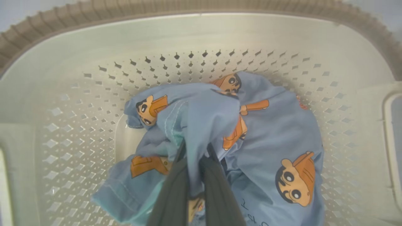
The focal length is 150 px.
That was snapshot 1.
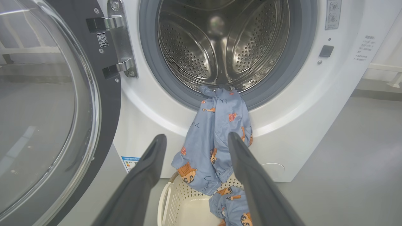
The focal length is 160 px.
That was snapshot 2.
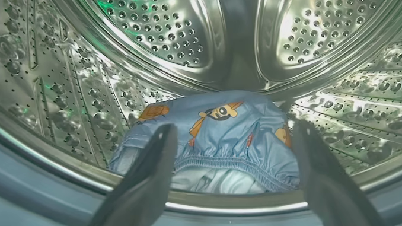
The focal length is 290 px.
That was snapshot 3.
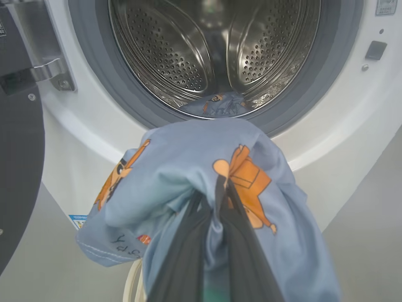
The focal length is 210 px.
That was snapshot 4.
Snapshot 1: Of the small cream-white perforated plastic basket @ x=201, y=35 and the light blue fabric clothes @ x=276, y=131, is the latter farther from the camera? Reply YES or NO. YES
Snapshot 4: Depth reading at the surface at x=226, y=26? Roughly 522 mm from the viewpoint.
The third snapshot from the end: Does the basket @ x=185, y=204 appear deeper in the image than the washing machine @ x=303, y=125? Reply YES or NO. YES
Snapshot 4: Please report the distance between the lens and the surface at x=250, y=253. It's roughly 63 mm from the lens.
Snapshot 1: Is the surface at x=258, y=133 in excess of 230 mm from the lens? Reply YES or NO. NO
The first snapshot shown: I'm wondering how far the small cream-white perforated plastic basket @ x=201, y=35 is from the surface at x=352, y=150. Approximately 176 mm.
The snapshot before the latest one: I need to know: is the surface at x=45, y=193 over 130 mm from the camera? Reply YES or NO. YES
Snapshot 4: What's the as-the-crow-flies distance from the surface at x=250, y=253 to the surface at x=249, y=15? My estimate is 586 mm.
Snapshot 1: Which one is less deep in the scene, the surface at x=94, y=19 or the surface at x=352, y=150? The surface at x=94, y=19 is closest.
